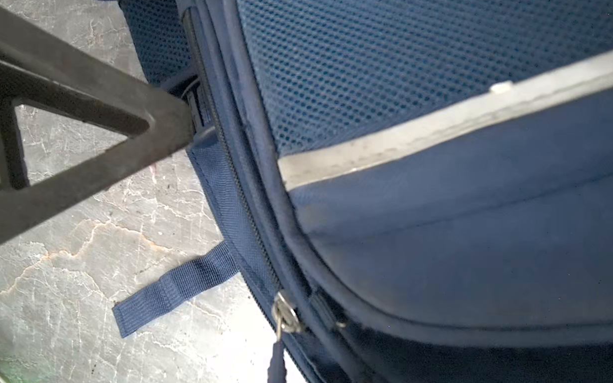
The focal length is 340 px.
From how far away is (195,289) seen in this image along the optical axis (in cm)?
23.2

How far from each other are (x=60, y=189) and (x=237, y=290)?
14.6cm

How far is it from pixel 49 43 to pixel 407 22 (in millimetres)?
106

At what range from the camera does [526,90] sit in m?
0.094

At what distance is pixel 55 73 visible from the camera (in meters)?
0.101

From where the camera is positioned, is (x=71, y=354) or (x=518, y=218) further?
(x=71, y=354)

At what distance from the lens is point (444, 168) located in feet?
0.310

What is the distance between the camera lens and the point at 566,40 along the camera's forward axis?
93mm

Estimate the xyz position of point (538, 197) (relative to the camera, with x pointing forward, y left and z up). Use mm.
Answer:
(91, -58, -2)

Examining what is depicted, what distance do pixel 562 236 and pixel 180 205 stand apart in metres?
0.224

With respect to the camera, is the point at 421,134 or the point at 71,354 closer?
the point at 421,134

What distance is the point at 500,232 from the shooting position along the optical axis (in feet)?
0.296

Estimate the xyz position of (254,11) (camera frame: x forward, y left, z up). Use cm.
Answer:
(12.0, 1.9, 5.7)

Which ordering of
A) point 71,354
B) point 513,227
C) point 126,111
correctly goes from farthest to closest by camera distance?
point 71,354, point 126,111, point 513,227

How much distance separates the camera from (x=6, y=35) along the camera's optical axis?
0.304 feet

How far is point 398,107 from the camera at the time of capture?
100 millimetres

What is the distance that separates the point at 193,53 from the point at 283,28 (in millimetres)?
40
